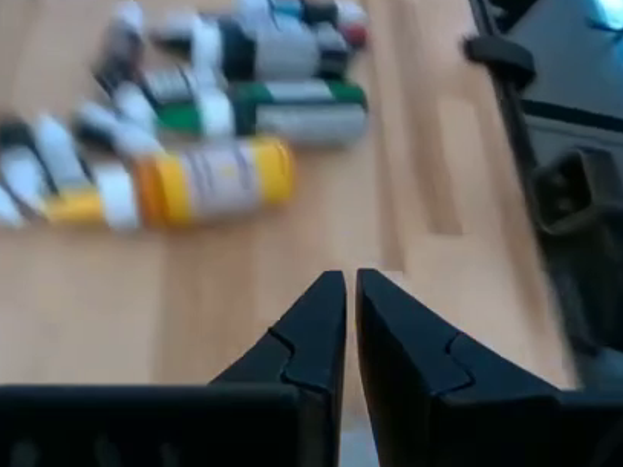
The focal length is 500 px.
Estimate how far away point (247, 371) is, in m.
0.064
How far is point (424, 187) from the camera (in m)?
0.317
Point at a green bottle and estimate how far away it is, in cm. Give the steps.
Position in the image: (313, 112)
Edges: (158, 113), (366, 113)
Span in the image = 366 - 158 = 208 px
True span ≈ 11.7 cm
Distance = focal length * true span / span in the image = 500 * 11.7 / 208 = 28.1 cm
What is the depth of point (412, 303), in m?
0.086
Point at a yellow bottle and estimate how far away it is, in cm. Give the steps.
Position in the image: (221, 179)
Edges: (45, 215), (293, 166)
Span in the image = sqrt((293 - 45)^2 + (215 - 166)^2) = 253 px
True span ≈ 11.9 cm
Distance = focal length * true span / span in the image = 500 * 11.9 / 253 = 23.5 cm
